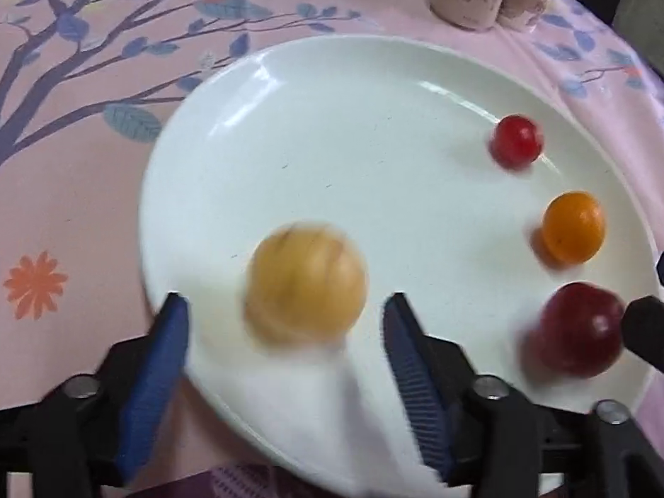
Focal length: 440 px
Prompt: What's the actual width across the yellow fruit seen at (304,274)?
Response: 1.6 inches.

Prompt: Identify whichever of the white oval plate and the yellow fruit seen at (304,274) lies farther from the camera.
Response: The white oval plate.

Prompt: I want to know how far the white oval plate seen at (355,134) is from the yellow fruit seen at (304,274).
Response: 4.9 inches.

